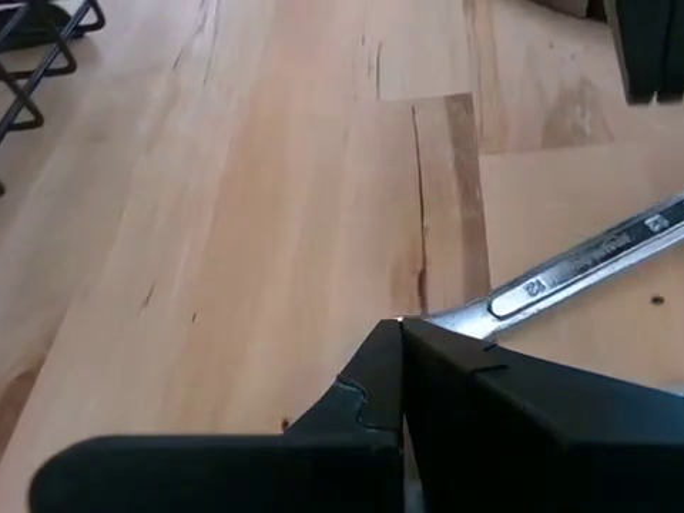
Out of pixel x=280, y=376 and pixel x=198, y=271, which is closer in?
Pixel x=280, y=376
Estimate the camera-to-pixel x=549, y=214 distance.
5.3 inches
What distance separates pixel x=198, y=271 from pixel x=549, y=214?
4.4 inches
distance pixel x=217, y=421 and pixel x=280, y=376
0.8 inches
